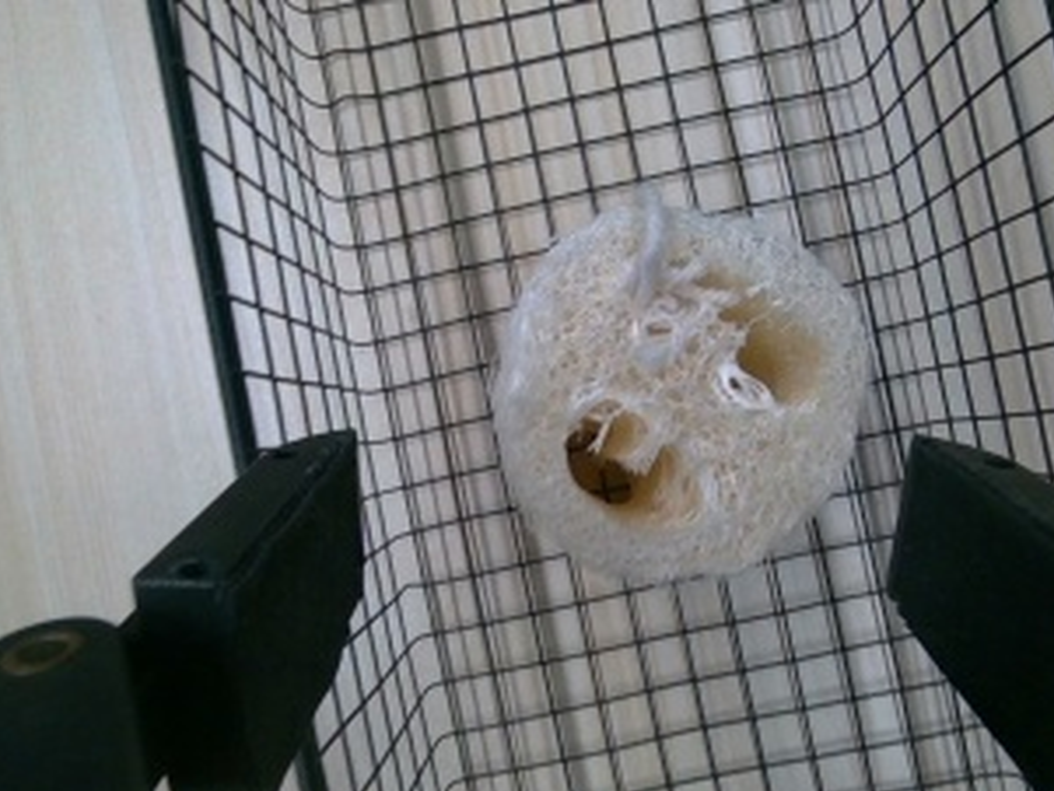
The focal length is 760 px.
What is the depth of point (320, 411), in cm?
20.5
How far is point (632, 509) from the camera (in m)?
0.125
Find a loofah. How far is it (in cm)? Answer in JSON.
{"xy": [681, 397], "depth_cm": 12.0}
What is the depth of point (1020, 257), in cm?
19.6
